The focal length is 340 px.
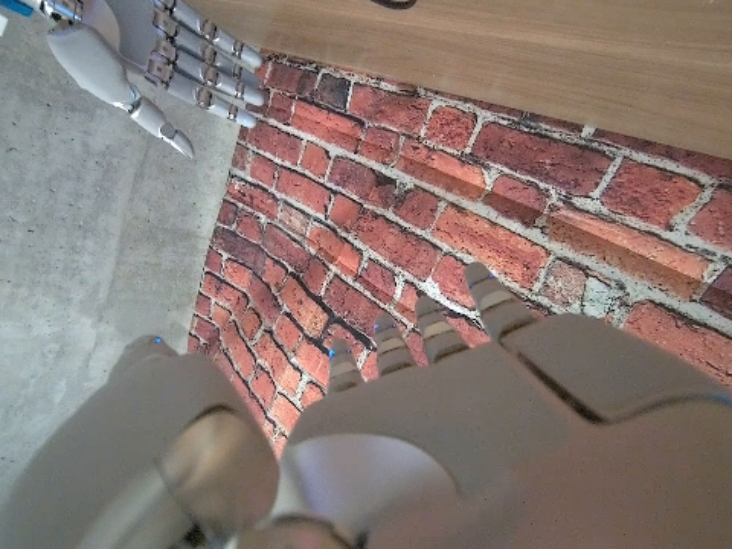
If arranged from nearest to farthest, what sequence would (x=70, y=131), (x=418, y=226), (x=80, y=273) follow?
1. (x=418, y=226)
2. (x=70, y=131)
3. (x=80, y=273)

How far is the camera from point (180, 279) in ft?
3.436

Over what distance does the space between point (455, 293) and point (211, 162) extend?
30.97 inches

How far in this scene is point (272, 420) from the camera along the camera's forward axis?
29.87 inches

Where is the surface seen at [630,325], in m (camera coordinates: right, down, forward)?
(0.334, 0.060, 0.445)

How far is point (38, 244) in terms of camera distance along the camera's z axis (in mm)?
741

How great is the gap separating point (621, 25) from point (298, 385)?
69.4cm

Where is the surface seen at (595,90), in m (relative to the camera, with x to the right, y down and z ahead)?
(0.260, -0.192, 0.405)

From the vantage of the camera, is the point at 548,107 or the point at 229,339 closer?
the point at 548,107

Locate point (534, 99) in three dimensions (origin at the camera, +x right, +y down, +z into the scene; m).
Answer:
(0.232, -0.222, 0.487)

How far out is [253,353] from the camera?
82.5 cm

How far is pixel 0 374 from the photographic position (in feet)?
2.569

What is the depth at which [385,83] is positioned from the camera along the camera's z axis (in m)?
0.683

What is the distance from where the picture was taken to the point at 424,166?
629 millimetres

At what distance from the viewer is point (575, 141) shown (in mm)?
497

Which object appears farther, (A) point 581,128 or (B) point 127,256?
(B) point 127,256

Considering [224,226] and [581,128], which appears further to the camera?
[224,226]

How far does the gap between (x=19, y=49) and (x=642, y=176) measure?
3.415ft

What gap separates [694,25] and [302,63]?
708 mm

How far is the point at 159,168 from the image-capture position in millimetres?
871

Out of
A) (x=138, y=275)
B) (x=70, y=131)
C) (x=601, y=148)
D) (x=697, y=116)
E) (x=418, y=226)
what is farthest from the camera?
(x=138, y=275)

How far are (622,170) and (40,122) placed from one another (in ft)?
3.375

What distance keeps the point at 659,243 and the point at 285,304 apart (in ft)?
2.167
